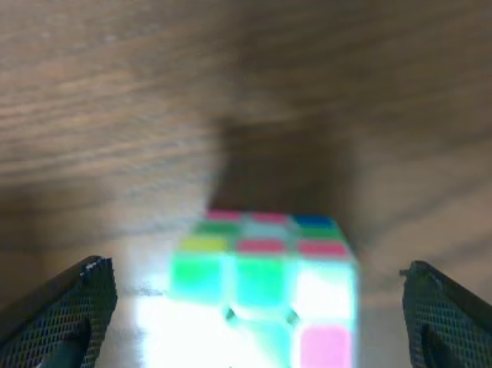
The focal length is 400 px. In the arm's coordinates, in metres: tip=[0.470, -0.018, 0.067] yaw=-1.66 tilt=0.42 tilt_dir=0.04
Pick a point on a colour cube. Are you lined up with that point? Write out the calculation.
Colour cube: pixel (264, 273)
Spot straight below the gripper: (258, 260)
Offset right in the picture ≈ 0.001 m
Offset up in the picture ≈ -0.004 m
Picture right, in the arm's axes = (cos(yaw), sin(yaw)) = (cos(-1.66), sin(-1.66)) = (-0.089, -0.996)
Picture up, in the arm's axes = (-sin(yaw), cos(yaw)) = (0.996, -0.089)
Move = offset right × picture right + offset up × picture up = 0.001 × (-0.089, -0.996) + (-0.004) × (0.996, -0.089) = (-0.004, -0.001) m
New position = tip + move = (0.470, -0.018) + (-0.004, -0.001) = (0.466, -0.019) m
Distance to move = √((-0.004)² + (-0.001)²) = 0.004 m
Lined up (within 0.02 m)? 0.004 < 0.02, so yes
